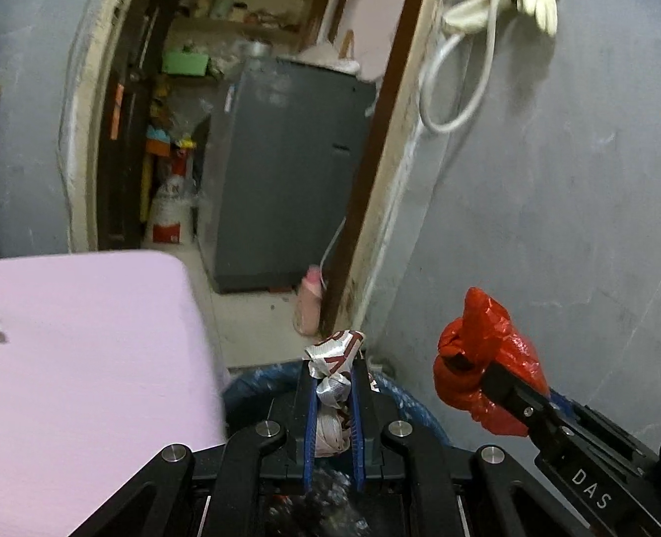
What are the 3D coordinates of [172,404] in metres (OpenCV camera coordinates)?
(-0.090, 0.076, 0.143)

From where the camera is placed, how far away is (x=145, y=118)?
1.016 metres

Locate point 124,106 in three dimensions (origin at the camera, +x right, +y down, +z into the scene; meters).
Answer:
(-0.863, -0.707, 0.933)

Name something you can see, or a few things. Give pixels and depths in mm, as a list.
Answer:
- pink table [81, 355]: 149 mm
- bin [408, 397]: 337 mm

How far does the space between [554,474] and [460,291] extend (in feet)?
2.173

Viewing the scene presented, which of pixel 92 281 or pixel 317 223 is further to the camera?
pixel 317 223

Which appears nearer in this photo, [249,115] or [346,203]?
[249,115]

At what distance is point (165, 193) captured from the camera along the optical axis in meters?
1.277

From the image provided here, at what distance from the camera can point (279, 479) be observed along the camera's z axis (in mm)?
58

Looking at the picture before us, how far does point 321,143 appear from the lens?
99.1 cm

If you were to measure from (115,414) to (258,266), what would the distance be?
100.1 cm

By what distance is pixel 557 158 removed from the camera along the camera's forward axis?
0.449 m

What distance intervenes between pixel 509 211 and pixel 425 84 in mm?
314

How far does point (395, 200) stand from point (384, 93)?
0.994 ft

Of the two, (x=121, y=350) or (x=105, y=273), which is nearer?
(x=121, y=350)

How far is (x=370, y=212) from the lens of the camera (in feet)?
2.586

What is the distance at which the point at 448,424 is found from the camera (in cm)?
67.5

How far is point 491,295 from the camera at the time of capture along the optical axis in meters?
0.605
